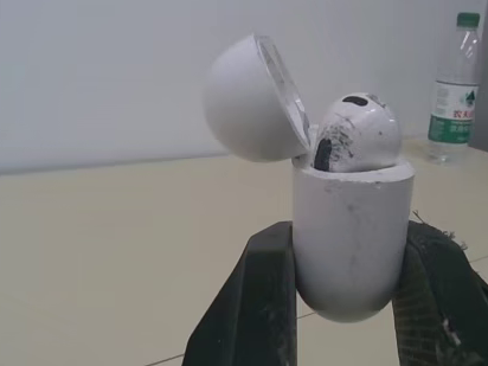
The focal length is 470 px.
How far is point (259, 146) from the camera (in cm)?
7.4
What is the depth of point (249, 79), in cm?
6.9
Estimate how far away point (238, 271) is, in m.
0.074
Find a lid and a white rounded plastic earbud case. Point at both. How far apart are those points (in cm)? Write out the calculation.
Lid: at (255, 116), depth ≈ 7.0 cm
White rounded plastic earbud case: at (353, 178), depth ≈ 7.3 cm
Offset across the image ≈ 1.8 cm
Depth offset = 7.3 − 7.0 = 0.3 cm
Total distance = √(offset across the image² + depth offset²) = √(1.8² + 0.3²) = 1.8 cm
